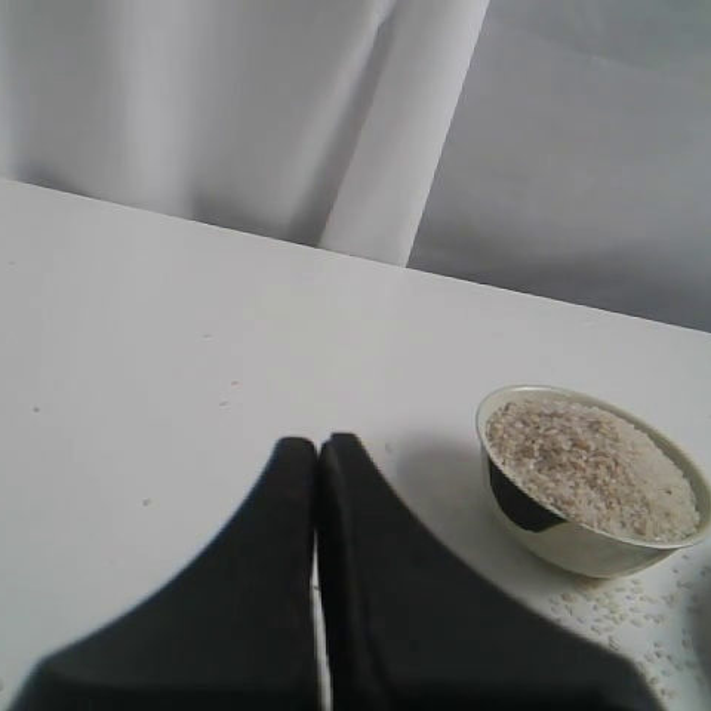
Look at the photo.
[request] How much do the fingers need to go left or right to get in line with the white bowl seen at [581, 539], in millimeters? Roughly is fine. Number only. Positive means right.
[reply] 124
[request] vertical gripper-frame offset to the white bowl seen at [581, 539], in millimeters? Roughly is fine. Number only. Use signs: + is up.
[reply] -142
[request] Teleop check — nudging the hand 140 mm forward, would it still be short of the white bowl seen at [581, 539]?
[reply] yes
